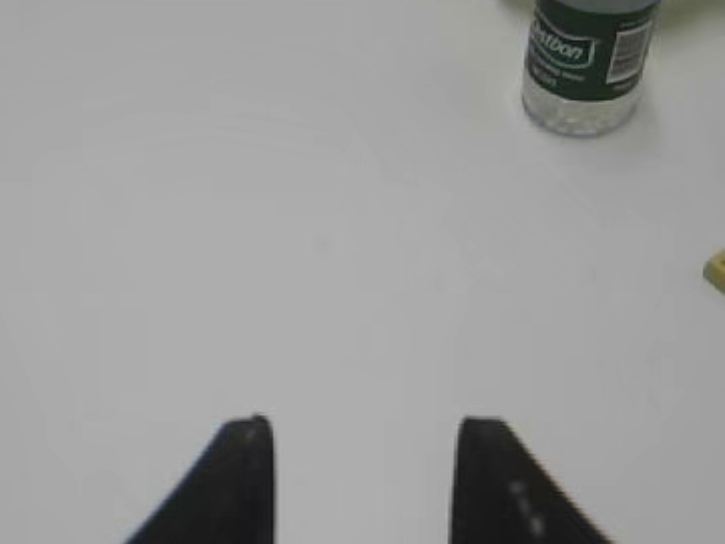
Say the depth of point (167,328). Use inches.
It's 16.7 inches away.
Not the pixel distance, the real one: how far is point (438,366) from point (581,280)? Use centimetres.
Roughly 8.1 centimetres in a straight line.
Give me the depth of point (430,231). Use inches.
18.1 inches, roughly.
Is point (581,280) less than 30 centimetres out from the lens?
No
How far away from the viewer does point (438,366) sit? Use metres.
I'd say 0.412 metres.
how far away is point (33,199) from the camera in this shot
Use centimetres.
Maybe 47.3 centimetres.
